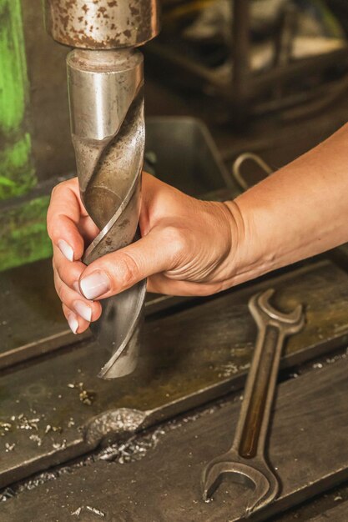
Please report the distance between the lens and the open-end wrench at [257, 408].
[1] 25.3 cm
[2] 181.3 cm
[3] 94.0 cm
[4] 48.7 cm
3
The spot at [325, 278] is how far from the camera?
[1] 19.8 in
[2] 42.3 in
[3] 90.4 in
2
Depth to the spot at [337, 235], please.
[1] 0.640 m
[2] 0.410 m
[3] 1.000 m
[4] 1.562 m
3
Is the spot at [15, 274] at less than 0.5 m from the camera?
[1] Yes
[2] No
2
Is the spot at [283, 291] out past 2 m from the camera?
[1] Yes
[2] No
2
